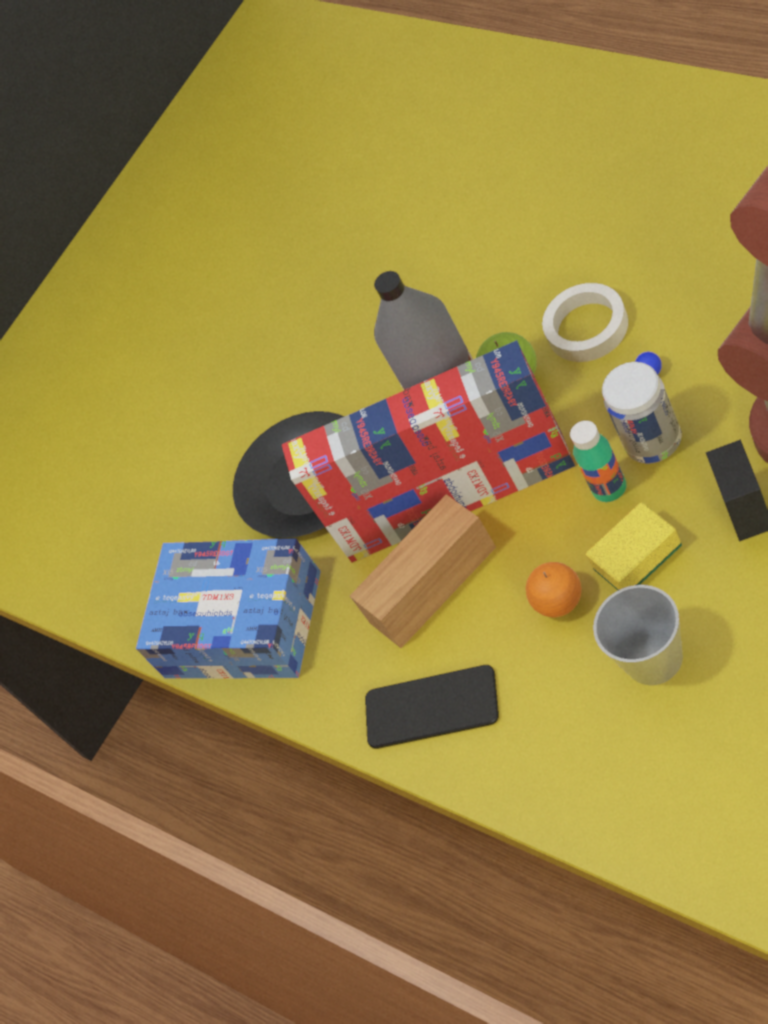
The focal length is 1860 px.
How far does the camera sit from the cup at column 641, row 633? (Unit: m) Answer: ~2.04 m
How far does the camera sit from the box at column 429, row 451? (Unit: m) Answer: ~2.11 m
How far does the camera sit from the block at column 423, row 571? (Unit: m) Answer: ~2.11 m
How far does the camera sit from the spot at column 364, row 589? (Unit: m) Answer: ~2.13 m
